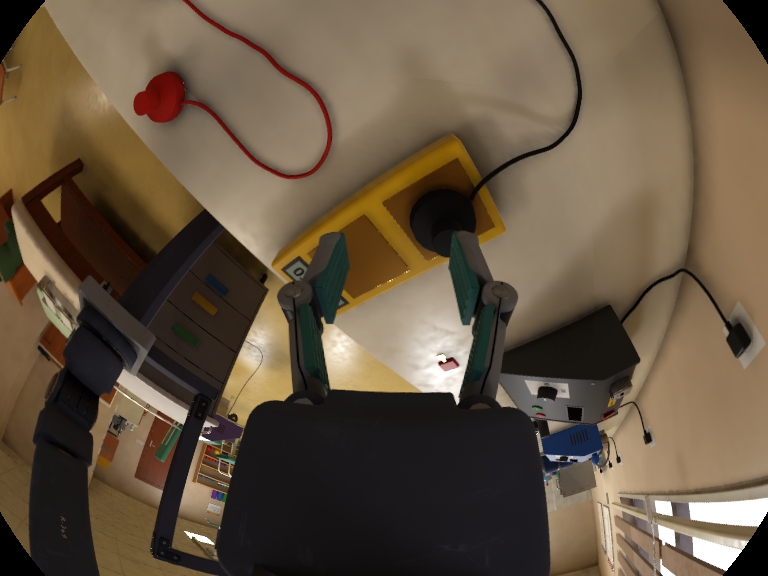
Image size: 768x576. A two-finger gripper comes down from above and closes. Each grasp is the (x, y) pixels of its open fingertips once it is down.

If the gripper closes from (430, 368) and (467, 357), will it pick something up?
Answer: Yes

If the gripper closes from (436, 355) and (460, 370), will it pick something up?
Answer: No

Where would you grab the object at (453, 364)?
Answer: [[432, 365], [460, 355]]

